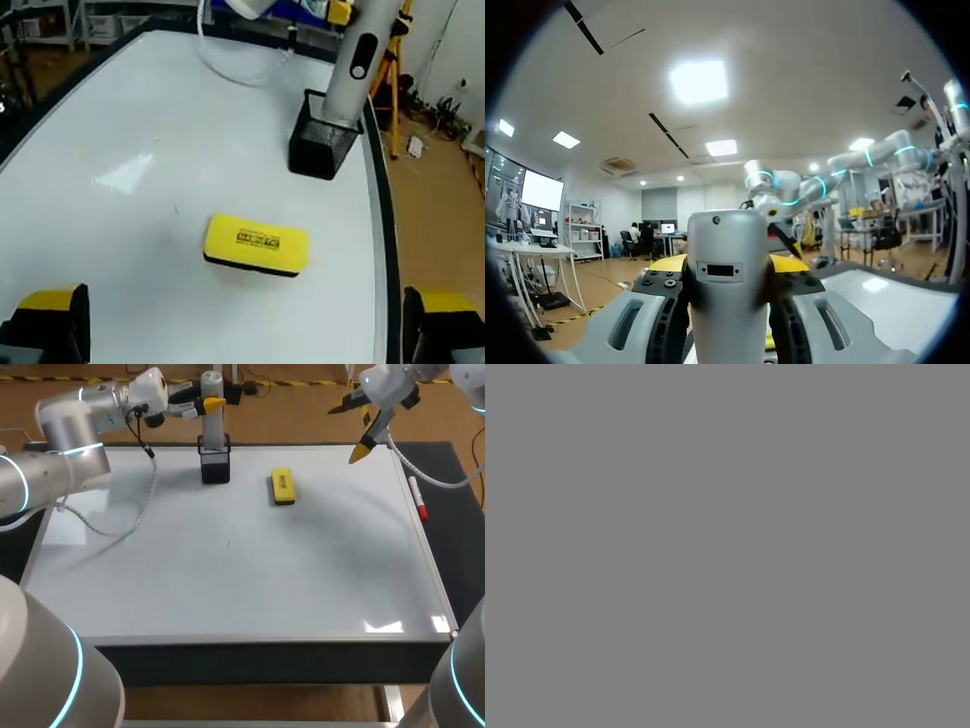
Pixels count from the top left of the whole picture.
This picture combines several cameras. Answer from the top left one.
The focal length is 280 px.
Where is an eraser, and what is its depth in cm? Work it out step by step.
Location: (256, 246)
Opposite edges: (206, 235), (307, 255)
Size in the image = sqrt((307 - 206)**2 + (255 - 235)**2) = 103 px
Real size ~ 11.0 cm
Depth = focal length * real size / size in the image = 280 * 11.0 / 103 = 29.9 cm
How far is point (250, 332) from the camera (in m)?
0.244
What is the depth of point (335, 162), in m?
0.376
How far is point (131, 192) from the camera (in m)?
0.339
